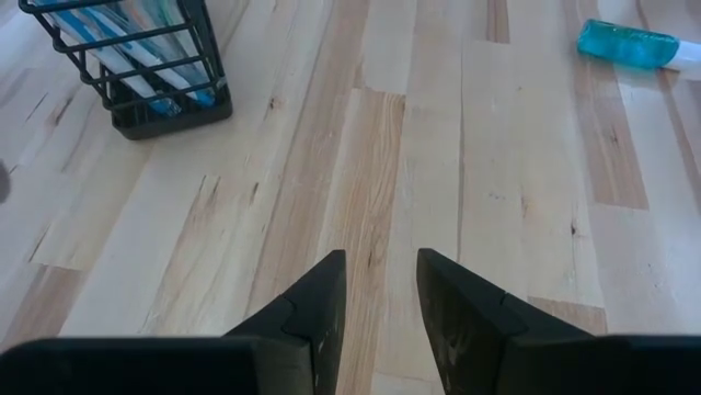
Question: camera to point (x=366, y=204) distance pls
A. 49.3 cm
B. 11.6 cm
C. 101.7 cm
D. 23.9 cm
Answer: D

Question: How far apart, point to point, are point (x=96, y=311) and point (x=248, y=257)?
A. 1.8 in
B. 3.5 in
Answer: B

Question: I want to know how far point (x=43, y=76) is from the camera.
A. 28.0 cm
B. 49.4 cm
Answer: A

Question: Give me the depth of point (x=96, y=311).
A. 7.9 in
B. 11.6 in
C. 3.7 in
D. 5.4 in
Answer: A

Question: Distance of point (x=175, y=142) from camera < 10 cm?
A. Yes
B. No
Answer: B

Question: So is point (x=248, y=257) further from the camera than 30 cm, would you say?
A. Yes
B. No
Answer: B

